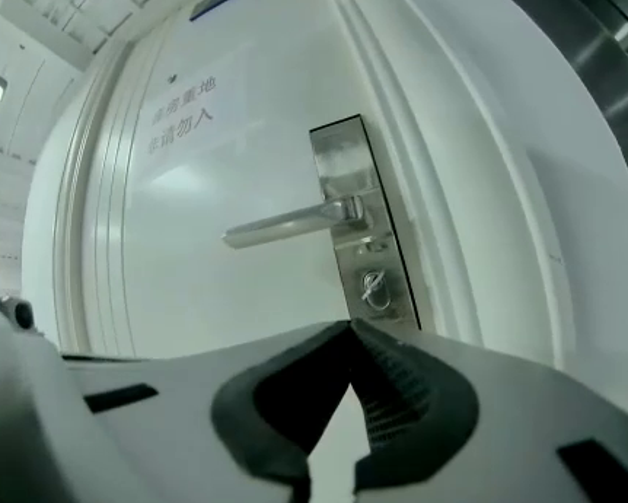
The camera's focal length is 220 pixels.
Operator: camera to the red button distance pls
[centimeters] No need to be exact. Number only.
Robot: No red button in this image.
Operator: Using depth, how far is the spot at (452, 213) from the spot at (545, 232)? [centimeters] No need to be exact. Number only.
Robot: 8
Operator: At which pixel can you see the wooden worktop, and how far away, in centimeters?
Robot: Not in view.
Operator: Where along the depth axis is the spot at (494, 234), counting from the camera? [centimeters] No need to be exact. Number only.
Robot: 15
